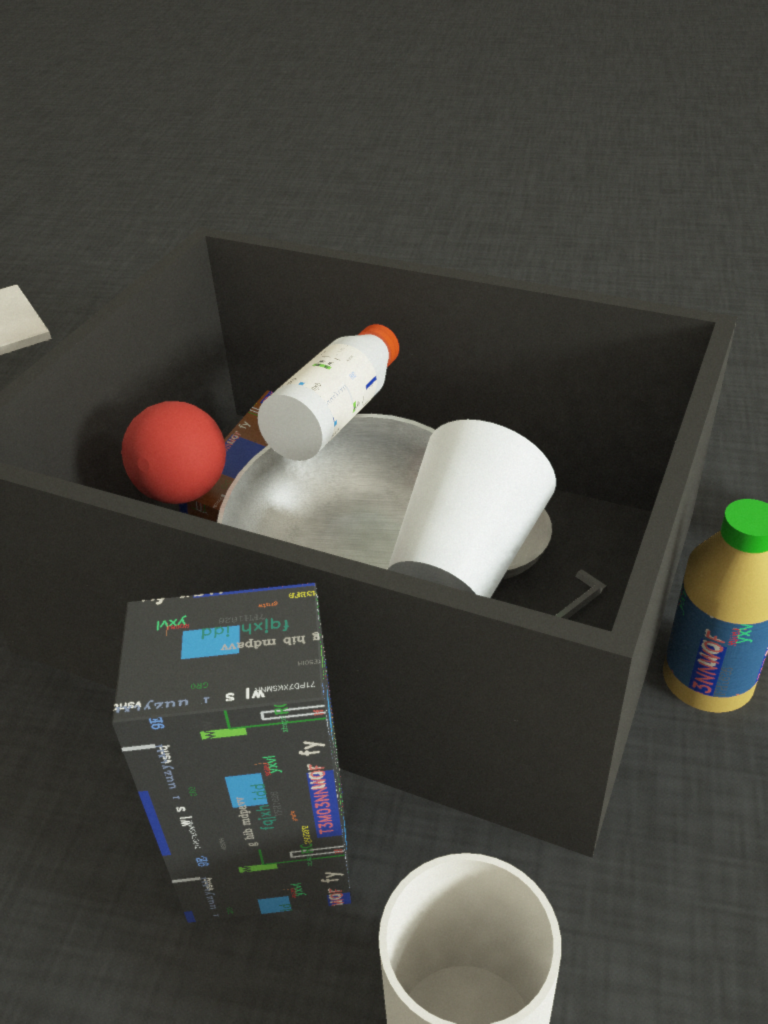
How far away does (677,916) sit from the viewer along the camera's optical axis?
50.9 centimetres

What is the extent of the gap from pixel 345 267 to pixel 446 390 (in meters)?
0.12

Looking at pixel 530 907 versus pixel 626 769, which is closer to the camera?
pixel 530 907

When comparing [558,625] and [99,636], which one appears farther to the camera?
[99,636]

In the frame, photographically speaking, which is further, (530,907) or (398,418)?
(398,418)

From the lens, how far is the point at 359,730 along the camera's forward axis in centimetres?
54.8

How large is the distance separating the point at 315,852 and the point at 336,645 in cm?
10.2

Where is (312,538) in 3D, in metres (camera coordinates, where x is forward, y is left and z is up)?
(0.645, 0.047, -0.017)

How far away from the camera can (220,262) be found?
2.462 feet

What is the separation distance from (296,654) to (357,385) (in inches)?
9.66

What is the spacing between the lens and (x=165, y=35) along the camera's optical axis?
1699 mm

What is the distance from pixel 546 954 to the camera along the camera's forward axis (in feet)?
1.36

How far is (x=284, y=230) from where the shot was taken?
3.673 ft

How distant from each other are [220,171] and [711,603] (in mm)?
942

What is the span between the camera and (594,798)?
0.50m

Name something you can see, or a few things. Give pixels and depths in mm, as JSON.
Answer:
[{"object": "bottle", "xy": [327, 393], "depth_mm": 596}, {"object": "hex key", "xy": [586, 596], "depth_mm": 666}]

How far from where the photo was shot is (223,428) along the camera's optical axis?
83.6 cm

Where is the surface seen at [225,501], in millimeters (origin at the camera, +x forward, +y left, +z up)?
(618, 100, 7)
